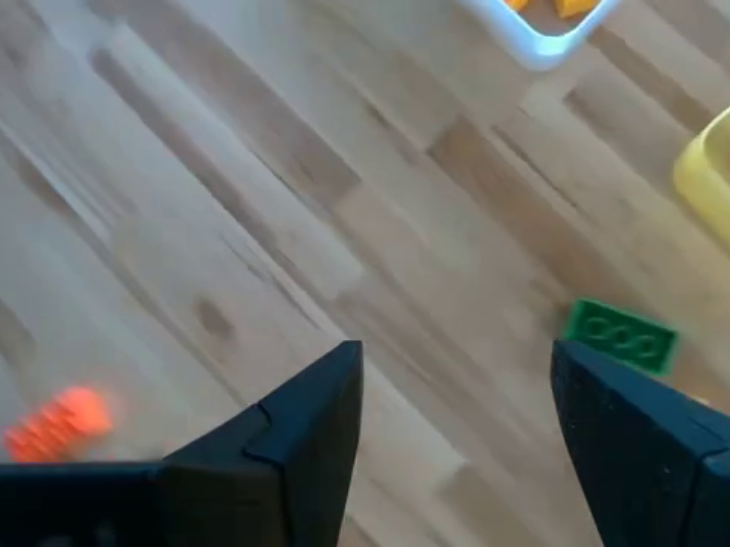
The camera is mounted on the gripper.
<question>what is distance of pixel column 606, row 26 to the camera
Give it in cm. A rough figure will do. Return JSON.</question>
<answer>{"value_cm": 33}</answer>
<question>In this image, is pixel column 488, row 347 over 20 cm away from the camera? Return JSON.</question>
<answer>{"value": true}</answer>
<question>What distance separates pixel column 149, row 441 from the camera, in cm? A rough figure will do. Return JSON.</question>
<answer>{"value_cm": 39}</answer>
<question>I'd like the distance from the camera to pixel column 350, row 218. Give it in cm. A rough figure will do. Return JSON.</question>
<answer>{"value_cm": 36}</answer>
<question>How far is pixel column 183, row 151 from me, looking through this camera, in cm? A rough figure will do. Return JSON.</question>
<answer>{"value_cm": 39}</answer>
